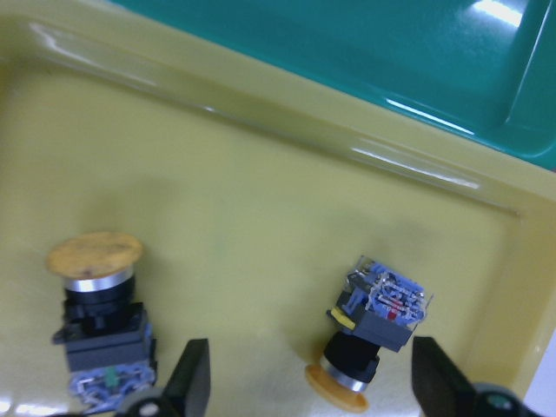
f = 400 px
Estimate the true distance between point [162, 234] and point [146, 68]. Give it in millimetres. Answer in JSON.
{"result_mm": 81}

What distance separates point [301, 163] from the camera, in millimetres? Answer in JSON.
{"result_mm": 211}

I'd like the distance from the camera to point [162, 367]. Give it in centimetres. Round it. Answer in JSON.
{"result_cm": 22}

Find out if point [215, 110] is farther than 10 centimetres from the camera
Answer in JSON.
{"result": true}

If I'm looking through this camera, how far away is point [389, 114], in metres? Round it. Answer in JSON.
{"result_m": 0.19}

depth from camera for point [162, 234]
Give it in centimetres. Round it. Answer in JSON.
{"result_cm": 20}

